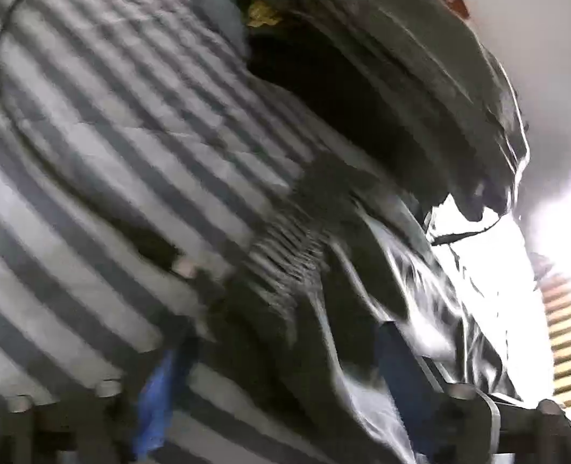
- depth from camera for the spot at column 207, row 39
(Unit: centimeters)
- 19.7 centimeters
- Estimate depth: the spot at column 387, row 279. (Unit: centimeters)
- 18.2 centimeters
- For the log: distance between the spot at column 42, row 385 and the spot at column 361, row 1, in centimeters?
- 25.0 centimeters
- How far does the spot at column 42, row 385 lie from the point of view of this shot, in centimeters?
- 7.6 centimeters
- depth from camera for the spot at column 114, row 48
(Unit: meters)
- 0.143 meters
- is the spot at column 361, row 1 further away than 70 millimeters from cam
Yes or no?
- yes
